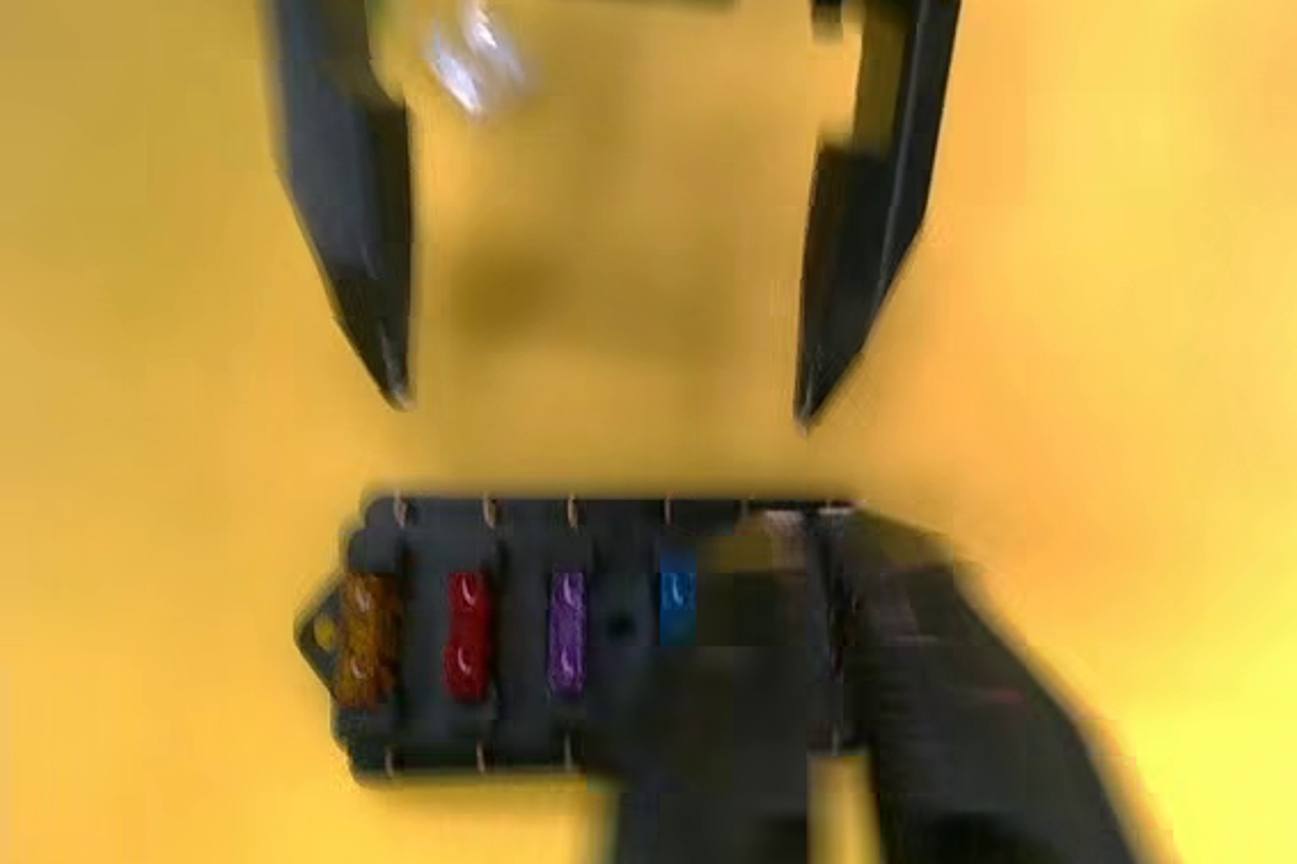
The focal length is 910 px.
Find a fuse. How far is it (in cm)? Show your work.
Location: (567, 587)
Edges: (567, 574), (567, 695)
Apparent size = 695 - 574 = 121 px
Actual size ≈ 1.9 cm
Depth = focal length · actual size / apparent size = 910 · 1.9 / 121 = 14.3 cm
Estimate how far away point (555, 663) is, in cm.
14.6
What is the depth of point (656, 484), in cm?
17.9
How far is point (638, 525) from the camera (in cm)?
16.1
